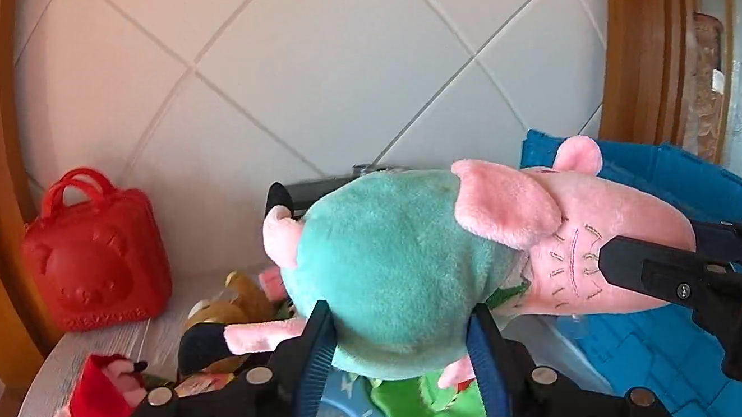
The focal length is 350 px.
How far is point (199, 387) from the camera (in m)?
0.32
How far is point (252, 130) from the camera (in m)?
0.58
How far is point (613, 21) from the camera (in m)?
0.68
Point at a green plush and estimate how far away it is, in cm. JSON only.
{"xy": [385, 250], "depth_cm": 11.1}
